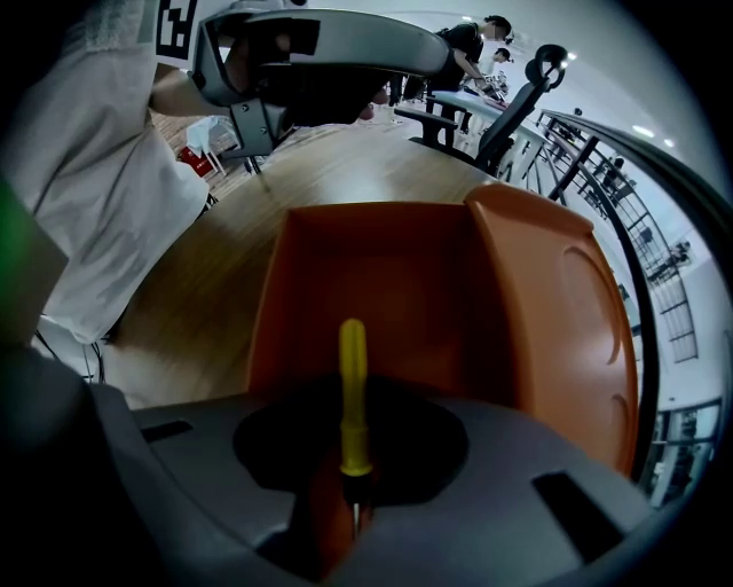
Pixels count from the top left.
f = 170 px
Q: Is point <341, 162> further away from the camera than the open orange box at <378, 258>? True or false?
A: true
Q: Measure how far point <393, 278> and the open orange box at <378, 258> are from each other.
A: ~2.1 centimeters
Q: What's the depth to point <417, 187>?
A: ~17.6 centimeters
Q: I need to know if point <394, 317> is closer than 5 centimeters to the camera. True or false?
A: false
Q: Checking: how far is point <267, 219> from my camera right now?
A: ~16.2 centimeters
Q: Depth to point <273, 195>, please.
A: ~18.0 centimeters
